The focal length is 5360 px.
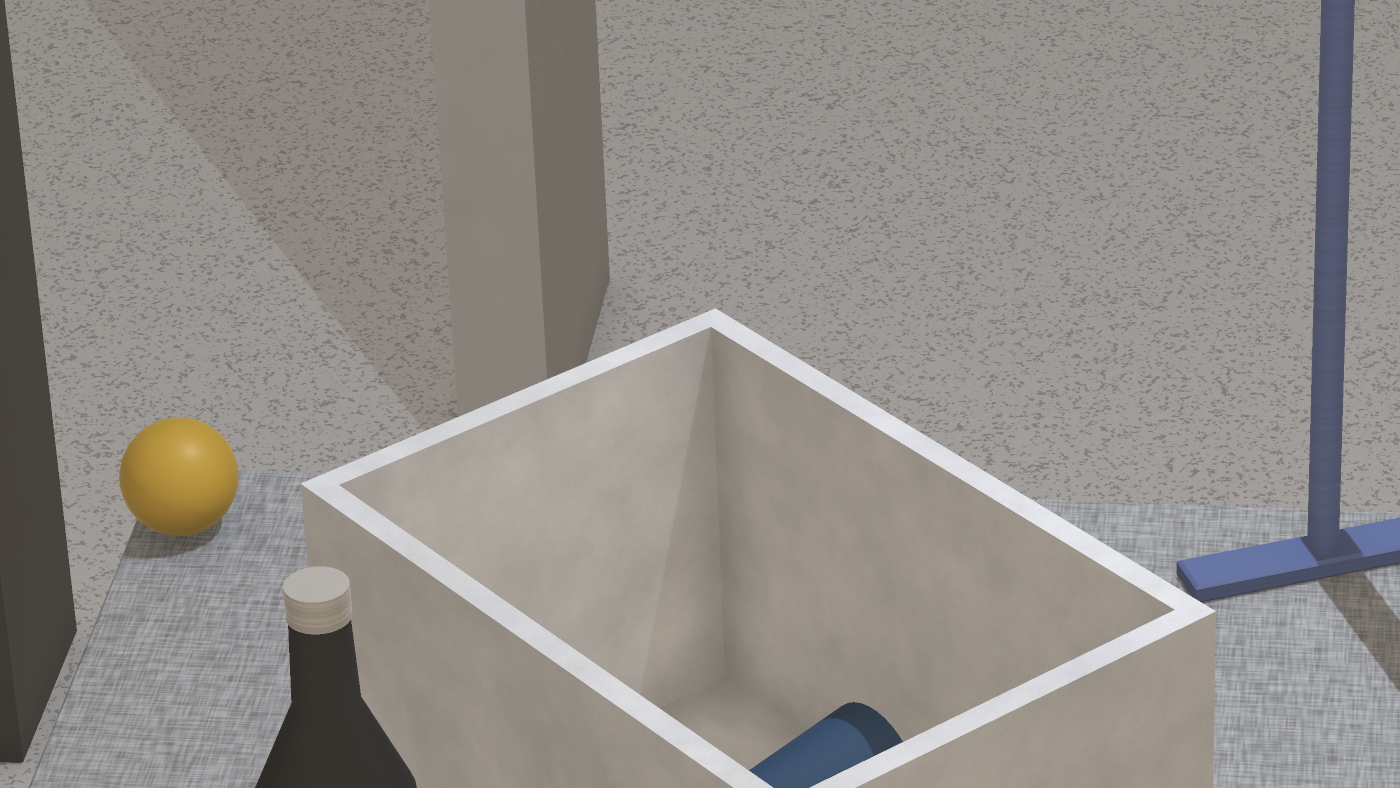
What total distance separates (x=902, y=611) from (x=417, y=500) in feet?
0.825

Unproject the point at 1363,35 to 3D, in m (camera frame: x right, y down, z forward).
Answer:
(0.618, -0.334, 4.994)

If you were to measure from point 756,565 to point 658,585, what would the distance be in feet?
0.173

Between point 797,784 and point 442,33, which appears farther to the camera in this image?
point 442,33

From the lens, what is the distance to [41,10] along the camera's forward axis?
5.139 metres

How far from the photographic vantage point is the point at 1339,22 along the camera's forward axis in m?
2.766

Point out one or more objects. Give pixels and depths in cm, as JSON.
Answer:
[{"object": "ball", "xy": [178, 476], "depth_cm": 297.3}]

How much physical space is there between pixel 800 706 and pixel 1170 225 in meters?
1.940

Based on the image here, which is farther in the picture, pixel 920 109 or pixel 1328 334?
pixel 920 109

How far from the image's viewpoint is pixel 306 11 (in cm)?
511.7

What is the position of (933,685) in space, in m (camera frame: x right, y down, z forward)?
(0.118, 0.147, 2.705)

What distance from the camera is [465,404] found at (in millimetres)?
4338

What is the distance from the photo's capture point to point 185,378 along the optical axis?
453.1 centimetres

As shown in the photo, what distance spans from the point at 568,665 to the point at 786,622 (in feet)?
1.062

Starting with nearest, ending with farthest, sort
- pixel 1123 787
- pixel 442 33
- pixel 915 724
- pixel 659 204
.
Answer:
pixel 1123 787, pixel 915 724, pixel 442 33, pixel 659 204

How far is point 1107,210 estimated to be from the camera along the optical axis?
4.724 meters

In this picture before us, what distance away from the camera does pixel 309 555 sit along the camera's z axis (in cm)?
265.8

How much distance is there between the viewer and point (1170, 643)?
2.499 meters
